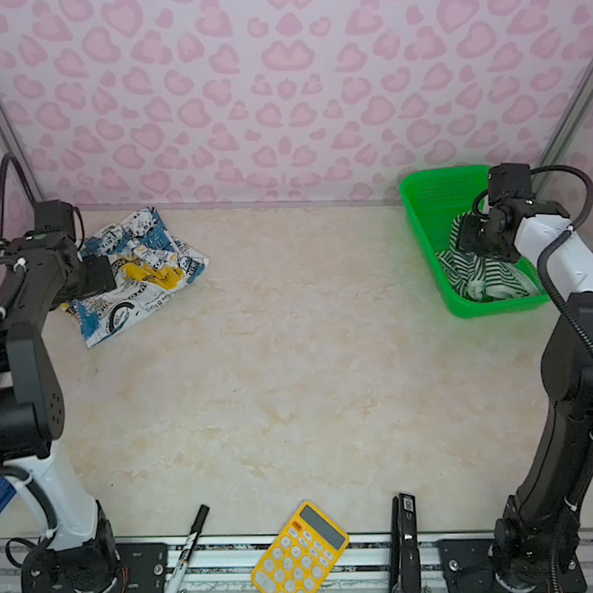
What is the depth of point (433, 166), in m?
1.179
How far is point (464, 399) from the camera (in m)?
0.924
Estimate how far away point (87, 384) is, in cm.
94.8
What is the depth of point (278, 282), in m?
1.091
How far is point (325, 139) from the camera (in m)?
1.128
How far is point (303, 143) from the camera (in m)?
1.132
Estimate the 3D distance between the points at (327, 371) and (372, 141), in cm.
51.7
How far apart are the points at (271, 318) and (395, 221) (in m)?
0.398
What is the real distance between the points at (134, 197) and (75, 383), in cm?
48.5
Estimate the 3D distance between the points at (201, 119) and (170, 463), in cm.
68.0
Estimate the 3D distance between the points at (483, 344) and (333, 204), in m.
0.466
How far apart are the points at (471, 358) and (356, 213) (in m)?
0.423
